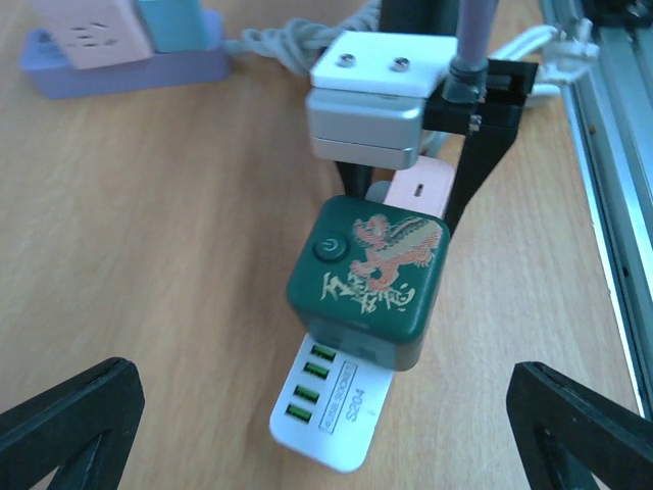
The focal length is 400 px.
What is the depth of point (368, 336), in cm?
14.7
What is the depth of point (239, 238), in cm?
27.0
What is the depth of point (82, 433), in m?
0.074
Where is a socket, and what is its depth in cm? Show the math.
Location: (324, 415)
Opposite edges: (309, 457), (352, 357)
Size in the image = √((352 − 309)² + (457 − 357)²) = 109 px
Actual size ≈ 4.6 cm
Depth = focal length × actual size ÷ size in the image = 400 × 4.6 ÷ 109 = 16.9 cm
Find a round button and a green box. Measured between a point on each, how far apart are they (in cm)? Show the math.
Round button: at (330, 247), depth ≈ 15.7 cm
Green box: at (363, 283), depth ≈ 15.0 cm
Offset across the image ≈ 1.8 cm
Depth offset = 15.7 − 15.0 = 0.7 cm
Distance = √(offset across the image² + depth offset²) = √(1.8² + 0.7²) = 1.9 cm
